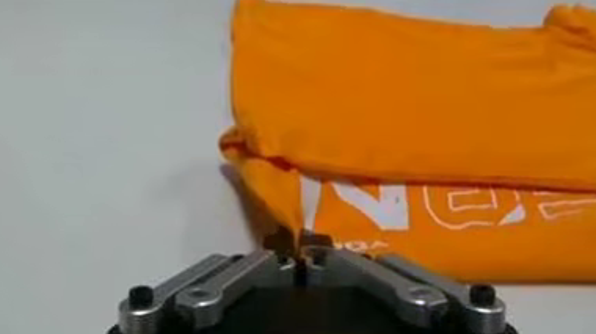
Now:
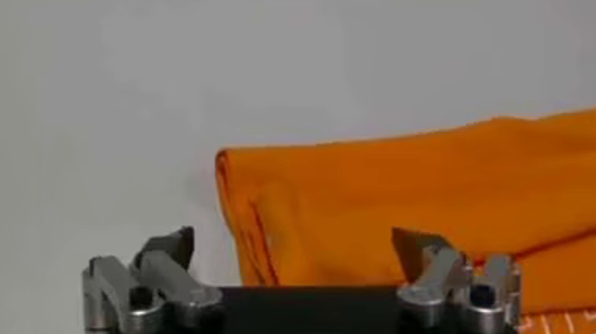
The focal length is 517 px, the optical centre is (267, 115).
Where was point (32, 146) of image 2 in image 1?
[18, 149]
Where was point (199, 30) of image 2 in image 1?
[222, 68]
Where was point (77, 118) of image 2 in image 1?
[73, 130]
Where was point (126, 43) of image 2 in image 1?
[144, 72]
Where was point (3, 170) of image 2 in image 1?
out of view
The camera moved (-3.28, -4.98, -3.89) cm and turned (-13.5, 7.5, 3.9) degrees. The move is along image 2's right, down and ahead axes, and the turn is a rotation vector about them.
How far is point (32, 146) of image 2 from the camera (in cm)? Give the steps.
In image 1: (18, 149)
Lens distortion: small
Corrected for the turn = (18, 149) rotated by (13.5, -7.5, -3.9) degrees = (-75, 45)
Shift in x = -75 - 32 = -107 px
Pixels from centre = -75 - 267 = -342 px
Depth = (focal length · move right - pixels from centre · move ahead) / shift = (517 · (-3.28) - (-342) · (-3.89)) / (-107) = (-1695.76 - 1330.38) / (-107) = -3026.14 / (-107) = 28.3 cm
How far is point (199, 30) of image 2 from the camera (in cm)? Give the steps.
In image 1: (222, 68)
Lens distortion: small
Corrected for the turn = (222, 68) rotated by (13.5, -7.5, -3.9) degrees = (140, -57)
Shift in y = -57 - 30 = -87 px
Pixels from centre = -57 - 115 = -172 px
Depth = (focal length · move down - pixels from centre · move ahead) / shift = (517 · (-4.98) - (-172) · (-3.89)) / (-87) = (-2574.66 - 669.08) / (-87) = -3243.74 / (-87) = 37.3 cm
